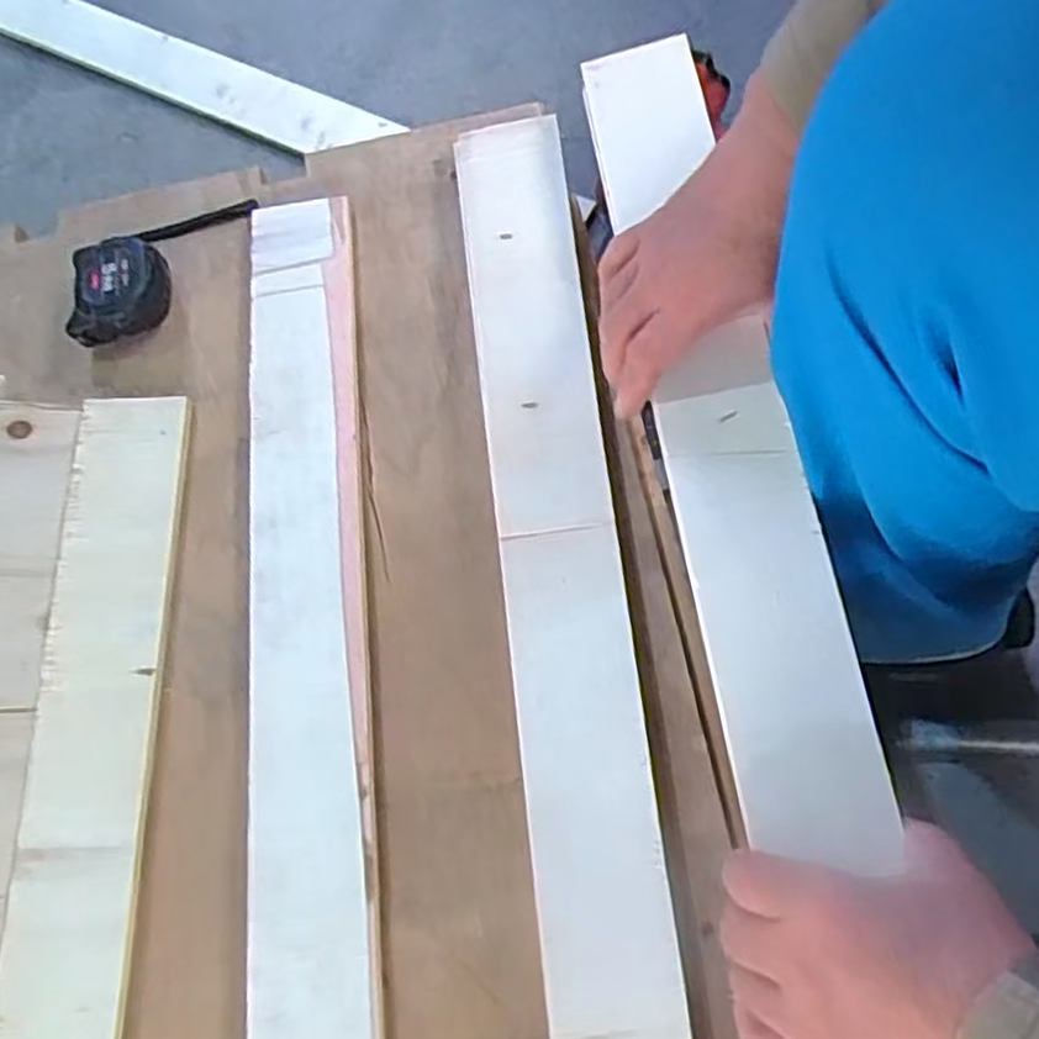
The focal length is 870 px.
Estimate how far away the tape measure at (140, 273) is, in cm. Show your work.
Edge pixels: (72, 258), (258, 206)
Real size: about 13.7 cm
Size in the image = sqrt((258 - 72)^2 + (258 - 206)^2) = 193 px
Distance = focal length * real size / size in the image = 870 * 13.7 / 193 = 61.8 cm
